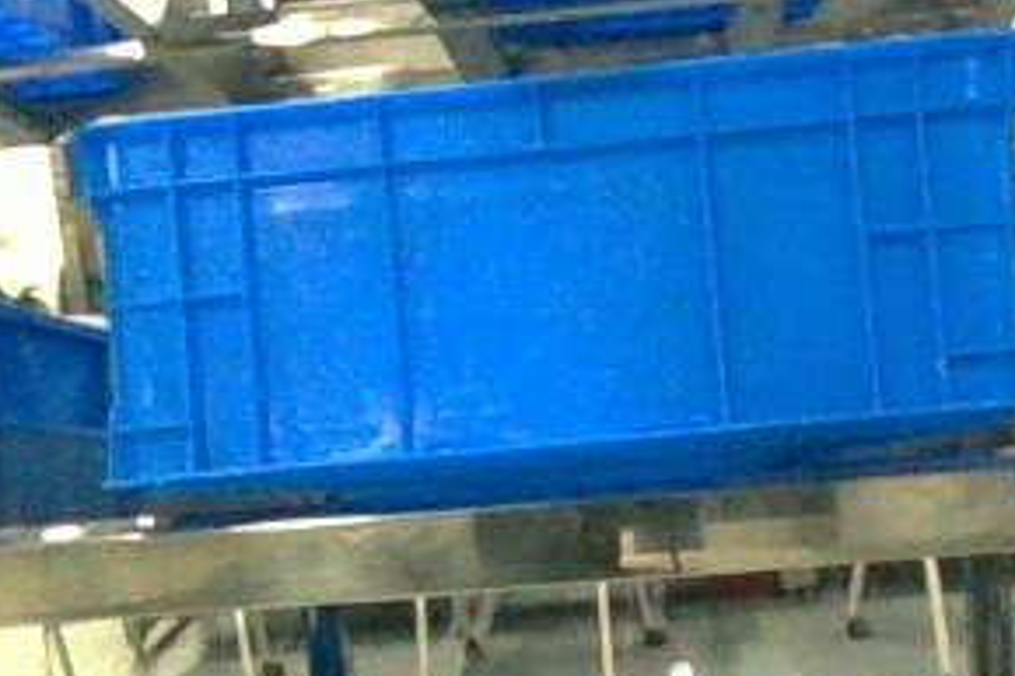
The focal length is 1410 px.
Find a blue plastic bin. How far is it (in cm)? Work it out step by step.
Location: (659, 274)
Edges: (113, 333), (1012, 241)
Apparent size = √((1012 - 113)² + (333 - 241)²) = 904 px
Physical size ≈ 39.6 cm
Depth = focal length · physical size / apparent size = 1410 · 39.6 / 904 = 61.8 cm
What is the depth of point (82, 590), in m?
0.63
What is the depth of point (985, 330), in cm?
60.8
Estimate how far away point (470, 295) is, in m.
0.61
